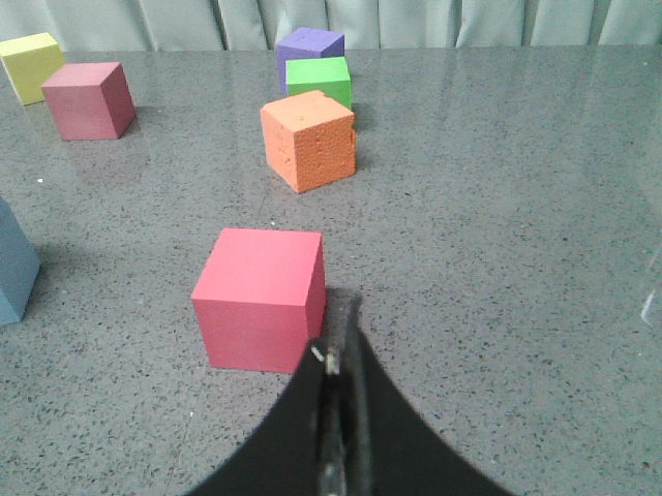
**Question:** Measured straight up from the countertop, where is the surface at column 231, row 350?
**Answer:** 1.8 centimeters

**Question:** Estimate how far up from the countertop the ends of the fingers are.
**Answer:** 15.3 centimeters

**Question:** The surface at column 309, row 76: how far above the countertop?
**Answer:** 6.0 centimeters

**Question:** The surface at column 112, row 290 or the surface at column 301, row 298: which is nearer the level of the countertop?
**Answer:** the surface at column 112, row 290

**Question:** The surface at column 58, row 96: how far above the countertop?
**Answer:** 4.9 centimeters

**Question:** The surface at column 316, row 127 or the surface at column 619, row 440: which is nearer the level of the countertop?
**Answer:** the surface at column 619, row 440

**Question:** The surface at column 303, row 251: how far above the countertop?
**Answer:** 6.0 centimeters

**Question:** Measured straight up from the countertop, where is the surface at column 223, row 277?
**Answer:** 6.0 centimeters

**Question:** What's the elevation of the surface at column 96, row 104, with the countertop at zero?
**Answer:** 4.0 centimeters

